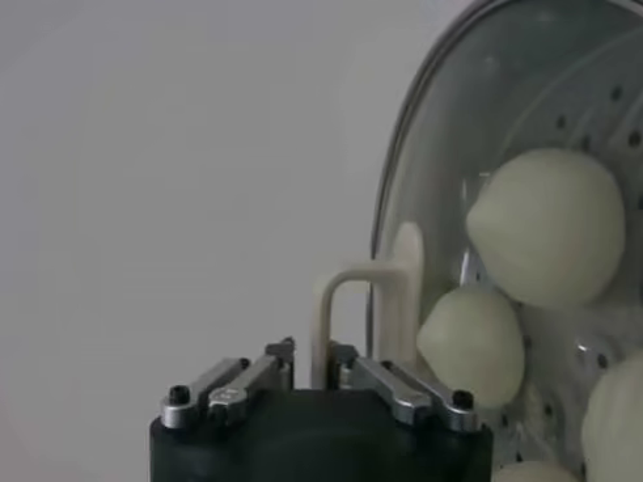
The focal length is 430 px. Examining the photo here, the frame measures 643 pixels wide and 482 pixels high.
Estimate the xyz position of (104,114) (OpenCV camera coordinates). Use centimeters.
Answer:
(-23.8, -13.8, 45.4)

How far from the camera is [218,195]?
0.479 metres

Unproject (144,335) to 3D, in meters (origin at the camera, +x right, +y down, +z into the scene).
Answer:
(-0.203, 0.109, 0.480)

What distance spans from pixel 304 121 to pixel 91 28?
9.85 inches

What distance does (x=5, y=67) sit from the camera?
1.428 ft

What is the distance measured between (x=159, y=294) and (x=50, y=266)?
12.4cm

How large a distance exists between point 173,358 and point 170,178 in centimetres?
20.5

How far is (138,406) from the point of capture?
1.594 feet

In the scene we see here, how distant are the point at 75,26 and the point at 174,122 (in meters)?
0.144

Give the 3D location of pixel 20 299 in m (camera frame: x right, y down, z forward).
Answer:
(-0.338, 0.065, 0.458)

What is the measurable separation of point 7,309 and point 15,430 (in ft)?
0.465

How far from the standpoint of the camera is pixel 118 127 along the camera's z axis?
1.499 feet

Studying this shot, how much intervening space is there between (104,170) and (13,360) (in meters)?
0.240

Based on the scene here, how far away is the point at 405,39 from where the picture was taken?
1.665 ft

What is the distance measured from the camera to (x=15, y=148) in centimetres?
44.5

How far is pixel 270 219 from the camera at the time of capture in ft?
1.609

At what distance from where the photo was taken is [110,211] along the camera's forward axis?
0.463 meters

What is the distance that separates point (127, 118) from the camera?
1.501 ft
